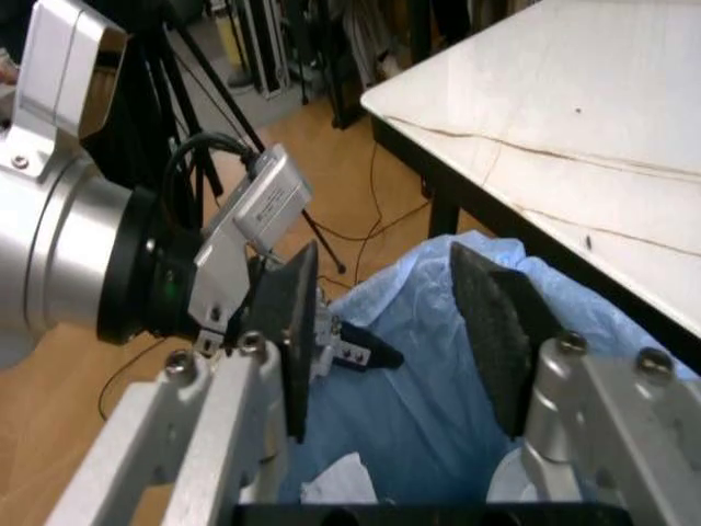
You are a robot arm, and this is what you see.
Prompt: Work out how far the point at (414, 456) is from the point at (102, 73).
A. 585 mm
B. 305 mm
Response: B

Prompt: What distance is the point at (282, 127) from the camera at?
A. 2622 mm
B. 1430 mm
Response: A

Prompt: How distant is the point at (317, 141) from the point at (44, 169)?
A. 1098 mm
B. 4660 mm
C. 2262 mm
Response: C

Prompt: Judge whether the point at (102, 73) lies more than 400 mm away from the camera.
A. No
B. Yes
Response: A

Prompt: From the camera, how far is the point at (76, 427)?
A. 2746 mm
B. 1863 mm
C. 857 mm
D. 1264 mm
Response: D

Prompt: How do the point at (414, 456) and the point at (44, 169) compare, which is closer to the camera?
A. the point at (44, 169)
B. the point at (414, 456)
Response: A

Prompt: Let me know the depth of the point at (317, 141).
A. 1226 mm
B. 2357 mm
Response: B

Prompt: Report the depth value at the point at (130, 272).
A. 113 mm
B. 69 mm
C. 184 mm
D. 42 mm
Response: C

